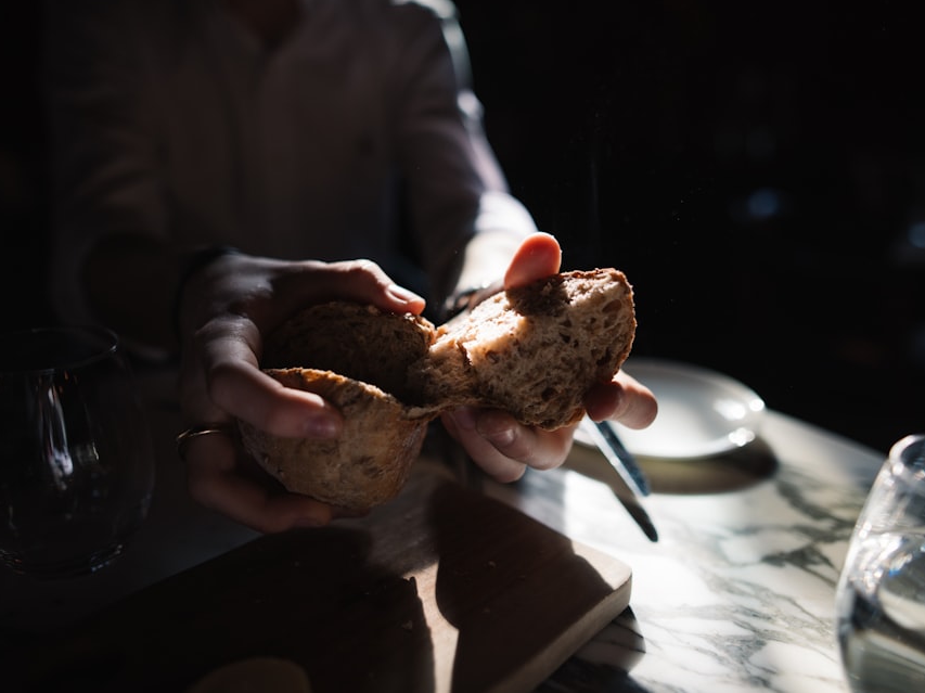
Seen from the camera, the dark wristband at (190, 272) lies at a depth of 52.1cm.
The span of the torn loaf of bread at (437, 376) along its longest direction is 17.9cm.
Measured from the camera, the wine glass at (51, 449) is 42.0cm away.
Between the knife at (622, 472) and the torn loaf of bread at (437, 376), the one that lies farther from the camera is the knife.
